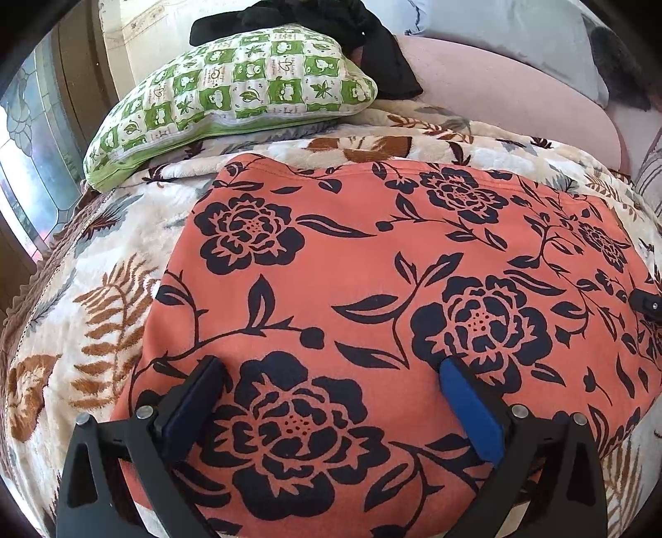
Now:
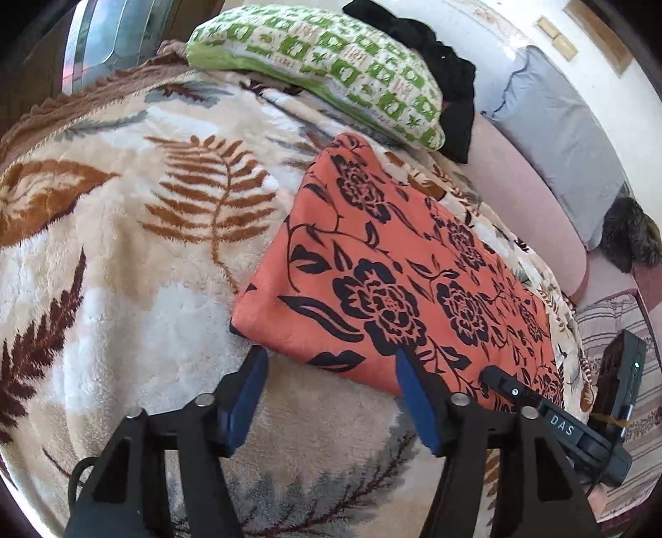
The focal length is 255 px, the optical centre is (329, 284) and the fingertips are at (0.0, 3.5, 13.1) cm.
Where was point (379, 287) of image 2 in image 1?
[277, 402]
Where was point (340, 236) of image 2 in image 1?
[205, 347]
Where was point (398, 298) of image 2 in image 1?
[314, 406]
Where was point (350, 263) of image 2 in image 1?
[229, 380]
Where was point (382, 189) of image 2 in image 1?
[290, 203]
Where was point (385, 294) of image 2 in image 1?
[287, 410]
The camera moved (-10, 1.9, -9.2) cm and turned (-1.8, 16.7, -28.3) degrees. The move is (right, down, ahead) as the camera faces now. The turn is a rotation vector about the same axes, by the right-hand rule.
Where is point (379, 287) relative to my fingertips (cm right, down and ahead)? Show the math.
In image 1: (277, 402)
Lens distortion: small
With the camera's turn undone = (277, 402) rotated by (1.8, -16.7, 28.3) degrees = (139, 346)
Parallax in x = 139 − 379 = -240 px
Pixels from centre = 139 − 329 = -190 px
Depth = (focal length × move right − pixels from centre × move ahead) / parallax = (255 × (-10) − (-190) × (-9.2)) / (-240) = (-2550 − 1748) / (-240) = -4298 / (-240) = 17.9 cm
Right of the camera = (x − centre x) × depth / focal length = (379 − 329) × 17.9 / 255 = 3.5 cm
Down from the camera = (y − centre y) × depth / focal length = (287 − 284) × 17.9 / 255 = 0.2 cm
From the fingertips = (right, down, depth) − fingertips = (3.5, 0.2, 17.9) − (0.0, 3.5, 13.1) = (3.5, -3.3, 4.8) cm
Between the fingers? no
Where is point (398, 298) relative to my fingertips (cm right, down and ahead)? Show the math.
In image 1: (314, 406)
Lens distortion: small
With the camera's turn undone = (314, 406) rotated by (1.8, -16.7, 28.3) degrees = (179, 365)
Parallax in x = 179 − 398 = -219 px
Pixels from centre = 179 − 329 = -150 px
Depth = (focal length × move right − pixels from centre × move ahead) / parallax = (255 × (-10) − (-150) × (-9.2)) / (-219) = (-2550 − 1380) / (-219) = -3930 / (-219) = 17.9 cm
Right of the camera ≈ 5.0 cm
Down from the camera ≈ 1.0 cm
From the fingertips = (right, down, depth) − fingertips = (5.0, 1.0, 17.9) − (0.0, 3.5, 13.1) = (5.0, -2.5, 4.8) cm
Between the fingers? no
